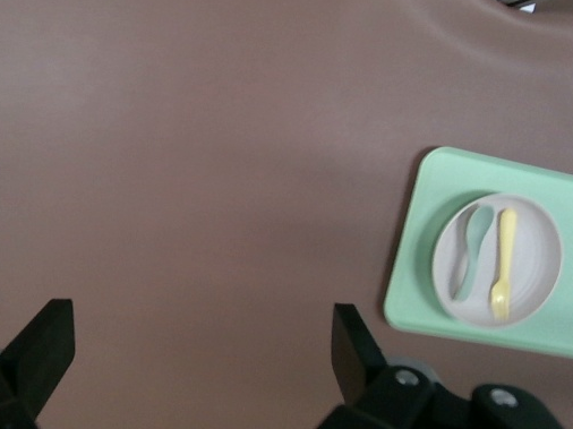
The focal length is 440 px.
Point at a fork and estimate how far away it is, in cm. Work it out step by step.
Pixel: (504, 264)
Opposite edges: (498, 320), (507, 208)
Size in pixels = √((507 − 498)² + (320 − 208)²) = 112 px
True size ≈ 16.5 cm
Distance from the camera = focal length × true size / size in pixels = 440 × 16.5 / 112 = 64.8 cm
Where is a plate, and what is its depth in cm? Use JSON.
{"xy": [536, 245], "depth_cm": 63.3}
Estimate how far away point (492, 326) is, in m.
0.625
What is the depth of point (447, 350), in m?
0.643
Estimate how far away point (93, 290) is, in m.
0.573
